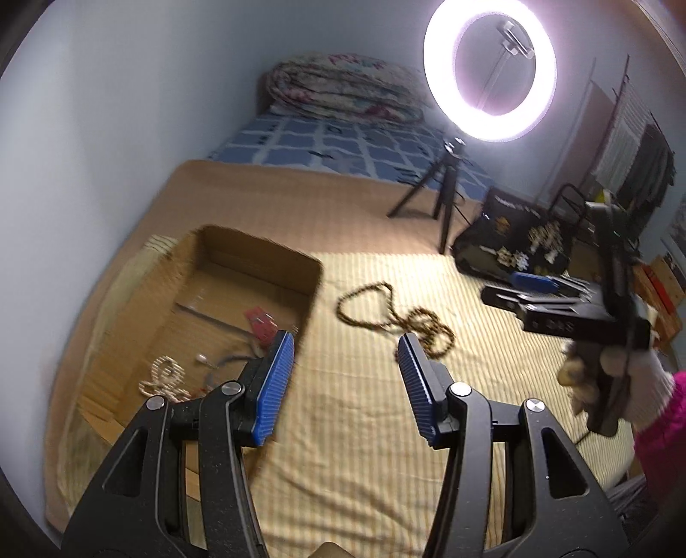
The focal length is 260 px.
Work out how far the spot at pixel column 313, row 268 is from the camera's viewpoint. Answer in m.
0.287 m
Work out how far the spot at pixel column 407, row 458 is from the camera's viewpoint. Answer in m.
0.206 m
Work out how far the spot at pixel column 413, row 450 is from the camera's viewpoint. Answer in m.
0.212 m
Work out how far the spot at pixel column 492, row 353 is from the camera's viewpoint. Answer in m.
0.308 m
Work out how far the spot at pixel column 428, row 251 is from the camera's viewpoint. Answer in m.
0.445 m
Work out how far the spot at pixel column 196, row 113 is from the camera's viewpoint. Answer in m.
0.475 m
